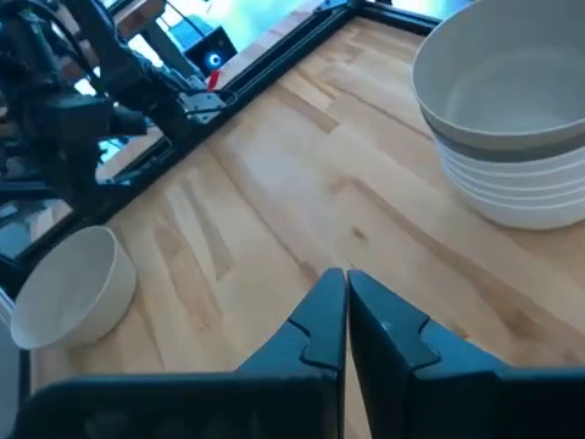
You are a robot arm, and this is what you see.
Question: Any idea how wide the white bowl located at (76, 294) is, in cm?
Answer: 16.1 centimetres, roughly.

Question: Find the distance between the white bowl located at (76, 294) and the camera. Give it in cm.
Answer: 56.7 centimetres or so.

